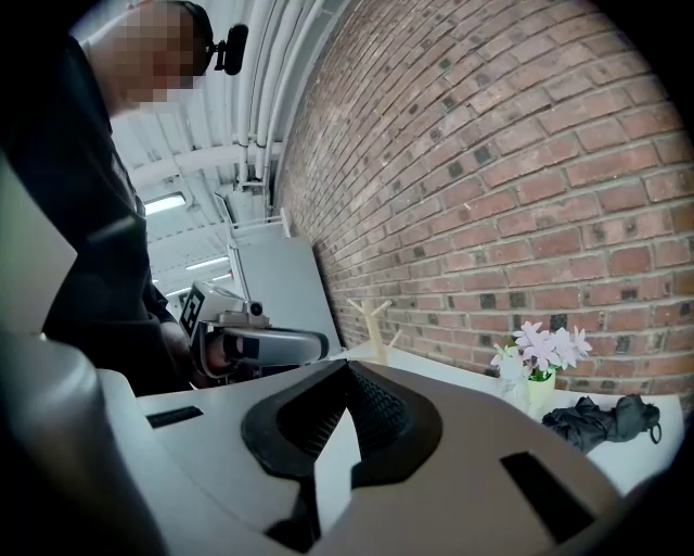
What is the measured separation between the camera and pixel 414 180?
44.2 centimetres

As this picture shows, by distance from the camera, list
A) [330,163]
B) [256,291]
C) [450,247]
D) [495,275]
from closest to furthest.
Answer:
[495,275] < [450,247] < [330,163] < [256,291]

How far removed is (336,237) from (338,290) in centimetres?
37.0

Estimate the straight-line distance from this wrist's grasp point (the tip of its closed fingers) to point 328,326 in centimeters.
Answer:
111.4

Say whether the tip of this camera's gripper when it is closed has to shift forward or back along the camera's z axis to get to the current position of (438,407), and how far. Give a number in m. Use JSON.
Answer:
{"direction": "back", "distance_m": 0.053}

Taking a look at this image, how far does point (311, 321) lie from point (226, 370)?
1001 millimetres

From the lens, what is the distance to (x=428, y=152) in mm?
370

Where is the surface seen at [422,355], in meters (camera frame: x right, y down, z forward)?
(0.305, 0.305, 0.607)

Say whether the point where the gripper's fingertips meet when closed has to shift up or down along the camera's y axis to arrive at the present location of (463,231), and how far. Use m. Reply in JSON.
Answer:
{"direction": "up", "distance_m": 0.184}

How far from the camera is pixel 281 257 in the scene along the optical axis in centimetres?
105.7

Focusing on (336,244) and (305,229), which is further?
(305,229)

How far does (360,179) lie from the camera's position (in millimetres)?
643

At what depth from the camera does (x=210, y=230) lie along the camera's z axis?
276.4 cm

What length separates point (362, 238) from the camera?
0.748m

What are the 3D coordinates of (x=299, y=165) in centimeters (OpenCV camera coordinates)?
(-39.1, -93.8, 113.5)

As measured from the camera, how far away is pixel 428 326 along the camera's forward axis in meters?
0.551

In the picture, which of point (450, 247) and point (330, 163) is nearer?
point (450, 247)

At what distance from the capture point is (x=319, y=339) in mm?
135

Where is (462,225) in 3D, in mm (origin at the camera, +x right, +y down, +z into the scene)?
(301, -148, 368)

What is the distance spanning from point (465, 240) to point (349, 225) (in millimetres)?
558

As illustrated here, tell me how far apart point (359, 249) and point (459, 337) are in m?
0.566

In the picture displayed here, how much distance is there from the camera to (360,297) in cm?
91.0

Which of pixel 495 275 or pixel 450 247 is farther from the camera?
pixel 450 247

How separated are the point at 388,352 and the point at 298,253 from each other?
2.812 ft

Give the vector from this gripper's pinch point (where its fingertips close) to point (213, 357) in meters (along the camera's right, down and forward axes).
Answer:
(-0.136, 0.028, 0.028)

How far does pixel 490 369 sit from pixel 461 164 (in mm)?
583

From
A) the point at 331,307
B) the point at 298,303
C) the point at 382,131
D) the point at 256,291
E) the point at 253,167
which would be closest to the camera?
the point at 382,131
